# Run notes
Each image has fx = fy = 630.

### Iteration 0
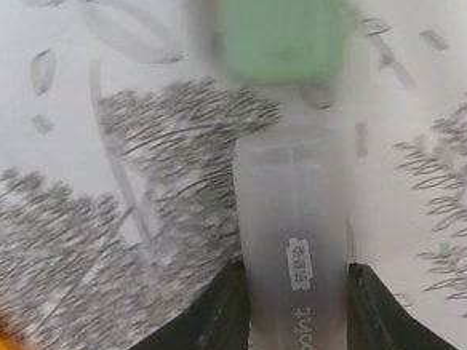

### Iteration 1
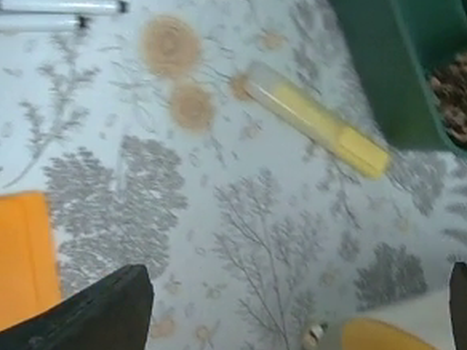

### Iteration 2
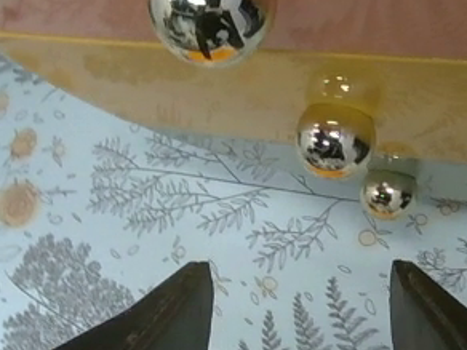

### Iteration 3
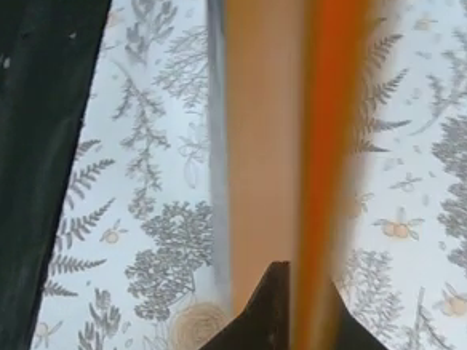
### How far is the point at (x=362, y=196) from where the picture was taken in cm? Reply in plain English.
From the viewpoint of this photo, the point at (x=362, y=196) is 42.0 centimeters away.

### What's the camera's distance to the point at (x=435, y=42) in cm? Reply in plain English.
In this image, the depth of the point at (x=435, y=42) is roughly 45.8 centimeters.

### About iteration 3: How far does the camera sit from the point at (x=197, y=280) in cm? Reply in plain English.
The point at (x=197, y=280) sits 41.3 centimeters from the camera.

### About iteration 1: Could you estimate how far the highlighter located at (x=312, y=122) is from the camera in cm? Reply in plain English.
The depth of the highlighter located at (x=312, y=122) is 42.6 centimeters.

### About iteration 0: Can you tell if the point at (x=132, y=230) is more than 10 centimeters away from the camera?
Yes.

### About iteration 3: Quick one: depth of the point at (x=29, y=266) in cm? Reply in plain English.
The point at (x=29, y=266) sits 43.1 centimeters from the camera.

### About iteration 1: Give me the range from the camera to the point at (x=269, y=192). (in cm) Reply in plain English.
The distance from the camera to the point at (x=269, y=192) is 42.9 centimeters.

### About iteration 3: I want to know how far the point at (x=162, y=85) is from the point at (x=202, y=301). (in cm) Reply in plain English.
Measured in 3D, the distance from the point at (x=162, y=85) to the point at (x=202, y=301) is 16.3 centimeters.

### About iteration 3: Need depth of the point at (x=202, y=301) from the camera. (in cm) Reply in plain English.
The point at (x=202, y=301) is at a depth of 40.7 centimeters.

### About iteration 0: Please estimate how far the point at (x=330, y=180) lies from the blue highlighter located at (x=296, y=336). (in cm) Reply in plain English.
Going straight from the point at (x=330, y=180) to the blue highlighter located at (x=296, y=336) covers 3.7 centimeters.

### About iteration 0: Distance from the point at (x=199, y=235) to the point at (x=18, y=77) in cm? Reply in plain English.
Straight-line distance, the point at (x=18, y=77) to the point at (x=199, y=235): 5.2 centimeters.

